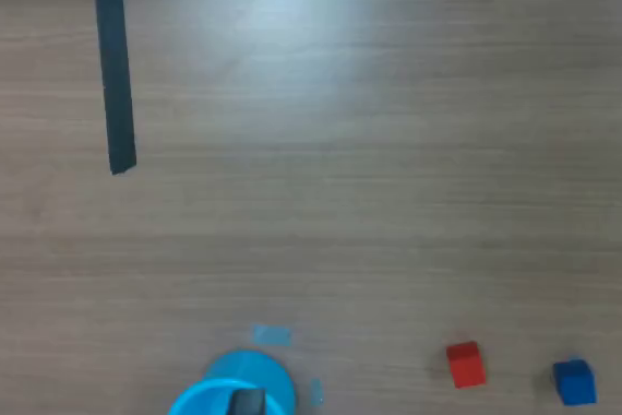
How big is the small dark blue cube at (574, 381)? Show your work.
Actual span ~ 3.5 cm
Endpoints: (571, 360), (579, 405)
Span in the image = sqrt((579 - 571)**2 + (405 - 360)**2) = 46 px
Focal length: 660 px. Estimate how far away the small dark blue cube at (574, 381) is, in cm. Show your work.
Distance from the camera = focal length * actual span / span in the image = 660 * 3.5 / 46 = 50.2 cm
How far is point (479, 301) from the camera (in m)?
0.551
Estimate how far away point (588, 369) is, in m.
0.532
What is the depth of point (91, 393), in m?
0.604
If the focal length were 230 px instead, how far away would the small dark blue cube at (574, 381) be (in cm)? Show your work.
Distance from the camera = focal length * actual span / span in the image = 230 * 3.5 / 46 = 17.5 cm
